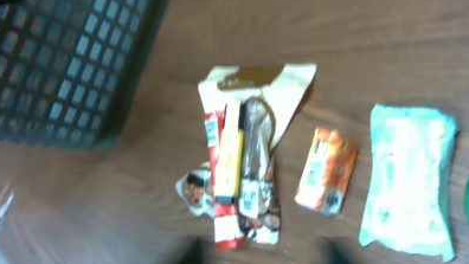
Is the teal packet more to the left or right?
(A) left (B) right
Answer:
(B)
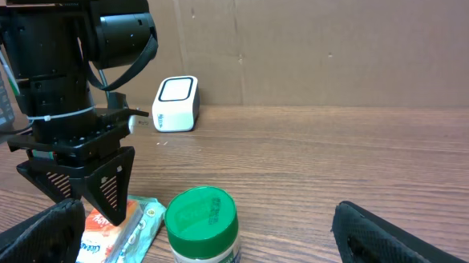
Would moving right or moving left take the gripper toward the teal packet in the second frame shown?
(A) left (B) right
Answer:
(A)
